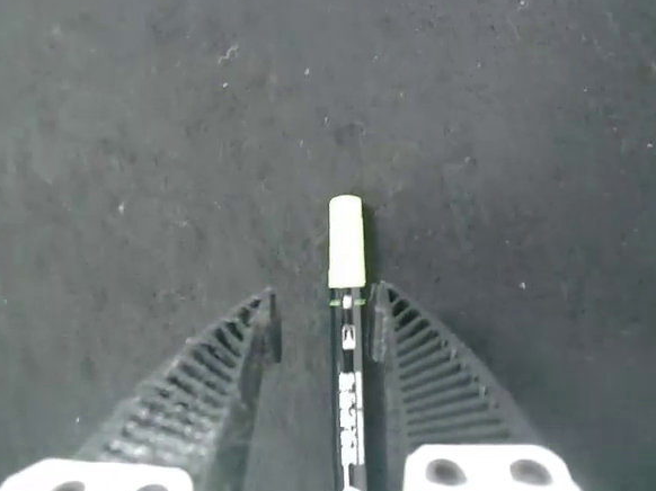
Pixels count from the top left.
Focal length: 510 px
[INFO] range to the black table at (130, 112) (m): 0.164
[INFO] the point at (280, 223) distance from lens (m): 0.156
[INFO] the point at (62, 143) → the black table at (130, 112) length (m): 0.025
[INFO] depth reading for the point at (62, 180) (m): 0.165
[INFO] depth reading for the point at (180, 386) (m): 0.093
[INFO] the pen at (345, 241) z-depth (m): 0.146
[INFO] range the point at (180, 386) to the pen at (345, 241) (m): 0.067
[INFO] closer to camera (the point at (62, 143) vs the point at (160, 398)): point at (160, 398)
